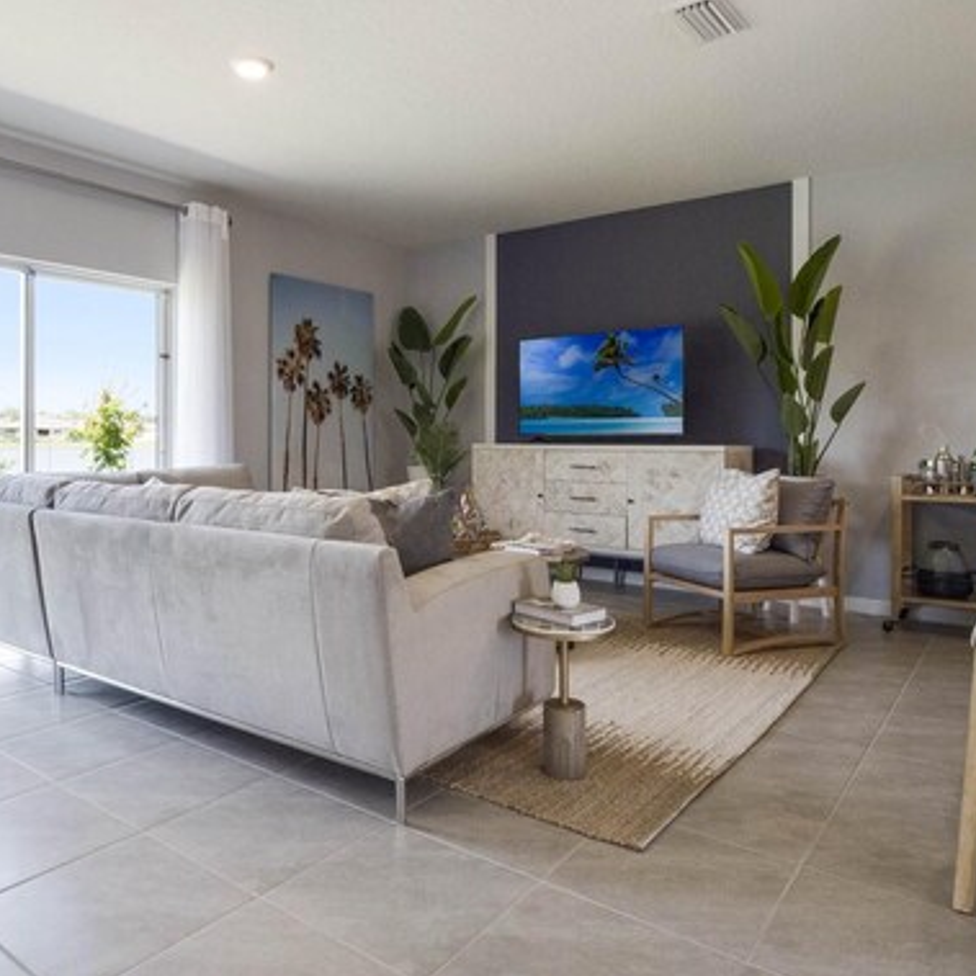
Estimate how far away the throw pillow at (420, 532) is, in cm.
230.7
